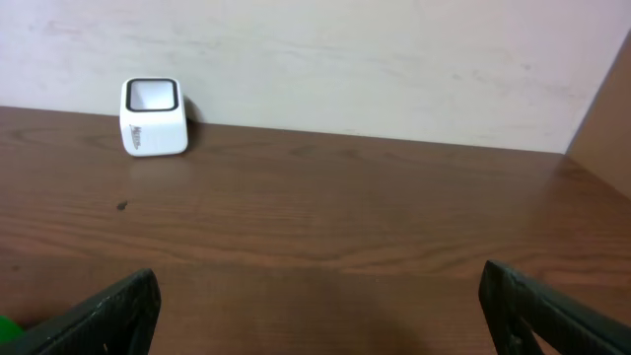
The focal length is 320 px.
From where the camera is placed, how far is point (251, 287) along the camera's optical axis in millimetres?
289

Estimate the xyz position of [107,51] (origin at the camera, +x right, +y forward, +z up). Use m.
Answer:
(-0.343, 0.531, 0.209)

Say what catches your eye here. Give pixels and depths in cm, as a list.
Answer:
- pale wall (344, 59): 53.8 cm
- scanner (153, 116): 44.9 cm

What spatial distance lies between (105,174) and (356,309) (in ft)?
1.200

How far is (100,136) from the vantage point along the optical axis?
0.511 metres

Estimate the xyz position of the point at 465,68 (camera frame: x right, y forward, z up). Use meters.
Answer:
(0.263, 0.545, 0.184)

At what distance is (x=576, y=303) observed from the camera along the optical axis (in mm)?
67

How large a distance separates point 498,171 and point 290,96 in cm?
38.1

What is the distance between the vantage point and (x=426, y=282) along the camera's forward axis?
1.027ft

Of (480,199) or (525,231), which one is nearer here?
(525,231)

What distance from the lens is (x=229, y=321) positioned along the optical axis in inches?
10.17

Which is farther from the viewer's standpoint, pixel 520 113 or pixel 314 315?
pixel 520 113

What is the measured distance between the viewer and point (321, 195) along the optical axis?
427 mm

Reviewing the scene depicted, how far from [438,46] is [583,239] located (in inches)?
13.66

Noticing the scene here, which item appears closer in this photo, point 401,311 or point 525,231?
point 401,311

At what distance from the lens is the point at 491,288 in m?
0.090

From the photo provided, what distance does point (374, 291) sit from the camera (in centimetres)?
29.9

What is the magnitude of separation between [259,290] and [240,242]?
67 mm
